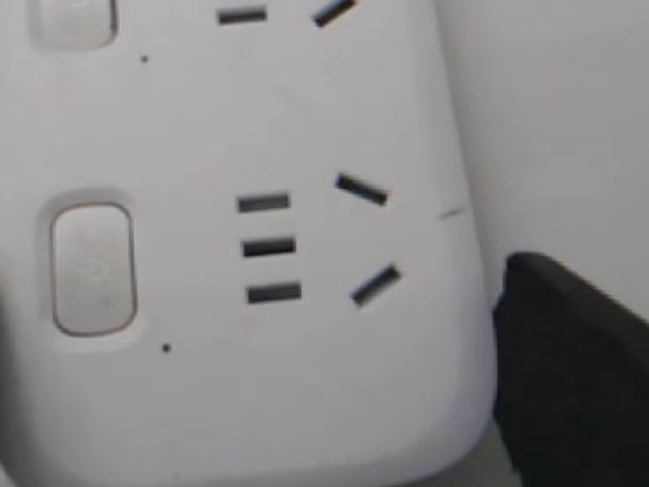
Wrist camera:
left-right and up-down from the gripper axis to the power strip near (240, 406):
1 mm to the left; 1 mm down
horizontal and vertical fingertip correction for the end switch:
20 mm to the left; 14 mm up
